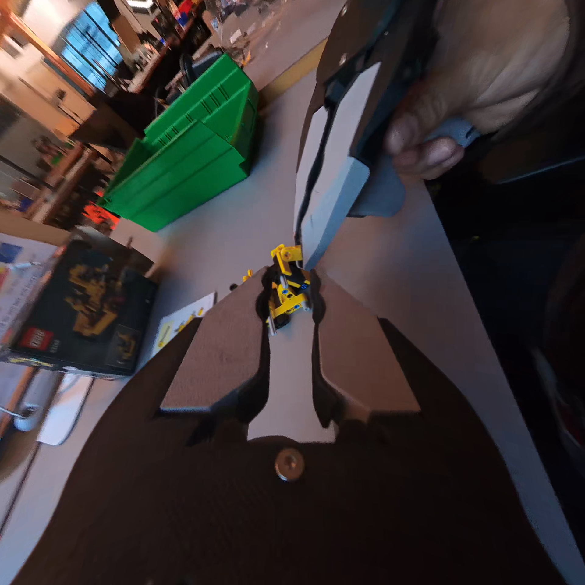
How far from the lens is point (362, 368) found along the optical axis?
0.075m

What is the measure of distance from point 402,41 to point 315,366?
0.433 ft

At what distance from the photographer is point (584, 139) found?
0.660 feet

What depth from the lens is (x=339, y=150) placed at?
0.124 meters

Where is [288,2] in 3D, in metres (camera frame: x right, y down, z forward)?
(-0.009, -0.668, 0.566)

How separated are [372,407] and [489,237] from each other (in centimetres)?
34.8

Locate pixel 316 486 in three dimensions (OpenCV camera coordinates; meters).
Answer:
(0.004, 0.037, 0.047)

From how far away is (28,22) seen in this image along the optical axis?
457.0 centimetres

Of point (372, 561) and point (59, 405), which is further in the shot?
point (59, 405)

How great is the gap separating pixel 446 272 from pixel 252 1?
880 mm

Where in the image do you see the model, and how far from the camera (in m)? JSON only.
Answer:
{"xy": [286, 300], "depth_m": 0.222}

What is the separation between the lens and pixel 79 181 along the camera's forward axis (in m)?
1.733

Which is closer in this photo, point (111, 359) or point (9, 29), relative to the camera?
point (111, 359)

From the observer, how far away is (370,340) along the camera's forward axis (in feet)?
0.277

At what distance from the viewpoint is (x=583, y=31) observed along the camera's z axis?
119 mm

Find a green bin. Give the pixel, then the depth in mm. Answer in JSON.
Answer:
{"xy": [189, 152], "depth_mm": 350}

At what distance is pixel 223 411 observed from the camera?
6.5 cm

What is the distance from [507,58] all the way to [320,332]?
0.547 ft

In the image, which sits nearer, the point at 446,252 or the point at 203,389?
the point at 203,389
